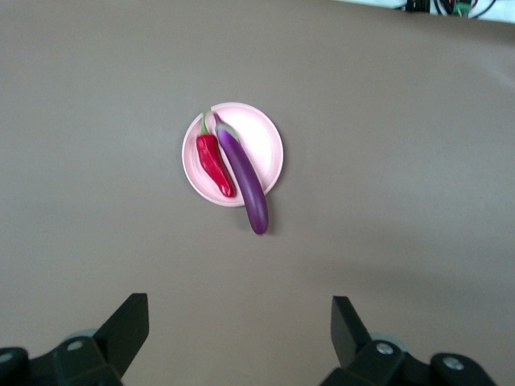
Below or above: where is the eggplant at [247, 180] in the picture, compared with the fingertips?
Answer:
Above
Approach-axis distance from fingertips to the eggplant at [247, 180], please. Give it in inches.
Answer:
~16.2 in
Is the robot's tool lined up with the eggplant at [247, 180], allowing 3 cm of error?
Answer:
No
